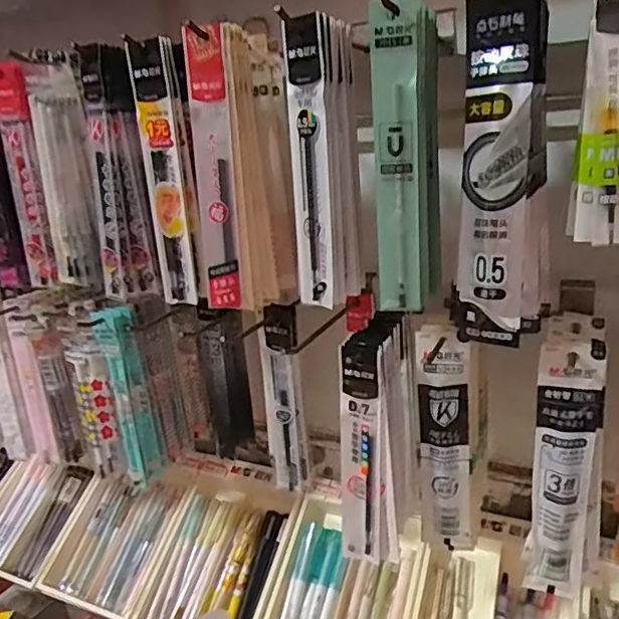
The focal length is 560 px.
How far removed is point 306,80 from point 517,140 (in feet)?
0.419

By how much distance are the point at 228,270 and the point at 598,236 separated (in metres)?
0.222

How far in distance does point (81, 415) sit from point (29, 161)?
8.91 inches

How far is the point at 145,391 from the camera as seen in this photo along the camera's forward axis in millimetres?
521

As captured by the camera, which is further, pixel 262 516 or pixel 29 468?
pixel 29 468

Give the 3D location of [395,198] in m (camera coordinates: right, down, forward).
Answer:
(0.051, -0.066, 0.334)

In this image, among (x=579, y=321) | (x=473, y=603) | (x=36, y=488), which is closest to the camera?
(x=579, y=321)

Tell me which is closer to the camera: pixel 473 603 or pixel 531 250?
pixel 531 250

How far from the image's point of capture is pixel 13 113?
1.417ft

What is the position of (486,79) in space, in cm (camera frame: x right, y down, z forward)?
(9.4, -12.2, 29.8)

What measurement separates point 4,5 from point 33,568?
23.70 inches

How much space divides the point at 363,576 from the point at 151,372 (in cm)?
28.9

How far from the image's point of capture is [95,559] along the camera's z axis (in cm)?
65.6

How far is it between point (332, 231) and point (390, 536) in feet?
0.753

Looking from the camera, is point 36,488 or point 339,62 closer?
point 339,62

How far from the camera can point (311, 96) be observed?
1.102 ft

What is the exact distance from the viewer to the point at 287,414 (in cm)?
48.3

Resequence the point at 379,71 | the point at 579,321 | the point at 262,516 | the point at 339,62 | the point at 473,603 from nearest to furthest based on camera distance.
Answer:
the point at 379,71 → the point at 339,62 → the point at 579,321 → the point at 473,603 → the point at 262,516

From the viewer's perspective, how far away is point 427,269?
0.360 m

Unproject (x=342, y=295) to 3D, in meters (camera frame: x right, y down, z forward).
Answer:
(0.022, -0.009, 0.380)

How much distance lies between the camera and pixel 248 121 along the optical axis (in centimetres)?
36.6

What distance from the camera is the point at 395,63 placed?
312 mm

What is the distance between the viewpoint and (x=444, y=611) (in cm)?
52.5
